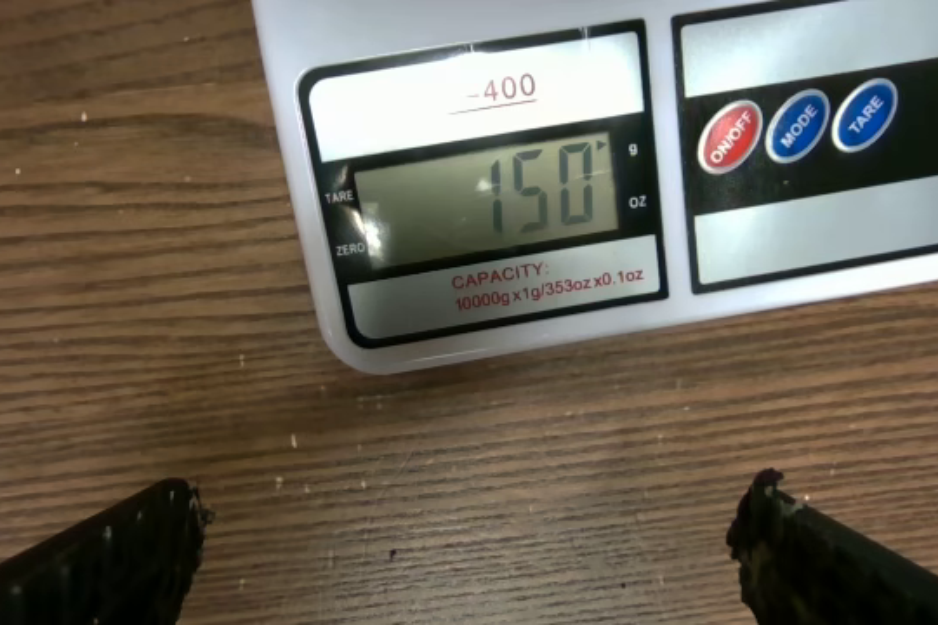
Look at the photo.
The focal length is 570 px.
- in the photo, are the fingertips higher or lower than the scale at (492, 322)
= lower
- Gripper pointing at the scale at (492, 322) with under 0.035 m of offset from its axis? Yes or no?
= yes
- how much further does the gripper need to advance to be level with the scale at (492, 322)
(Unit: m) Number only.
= 0.036
